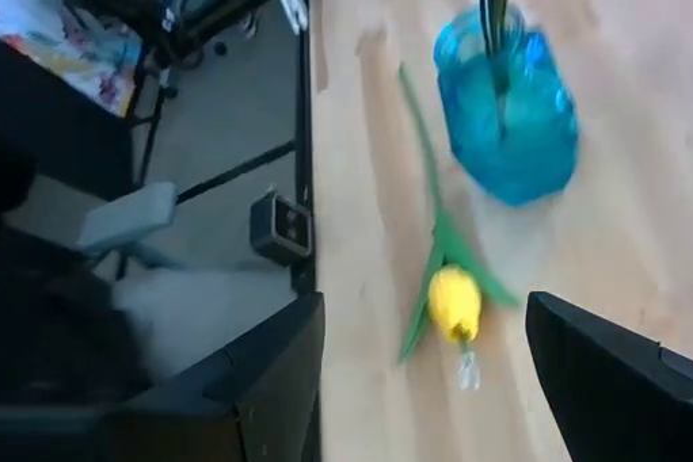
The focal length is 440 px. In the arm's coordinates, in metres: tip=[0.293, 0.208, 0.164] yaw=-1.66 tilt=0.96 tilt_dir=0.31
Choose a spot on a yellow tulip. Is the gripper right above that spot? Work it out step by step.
Yellow tulip: at (453, 301)
Spot straight below the gripper: (568, 404)
Gap right in the image ≈ -0.050 m
Gap up in the image ≈ 0.058 m
Image right, in the arm's axes = (cos(yaw), sin(yaw)) = (cos(-1.66), sin(-1.66)) = (-0.089, -0.996)
Image up, in the arm's axes = (-sin(yaw), cos(yaw)) = (0.996, -0.089)
Move = gap right × image right + gap up × image up = -0.050 × (-0.089, -0.996) + 0.058 × (0.996, -0.089) = (0.062, 0.045) m
New position = tip + move = (0.293, 0.208) + (0.062, 0.045) = (0.355, 0.253) m
Distance to move = √(0.062² + 0.045²) = 0.077 m
Lined up (within 0.02 m)? 0.077 ≥ 0.02, so no
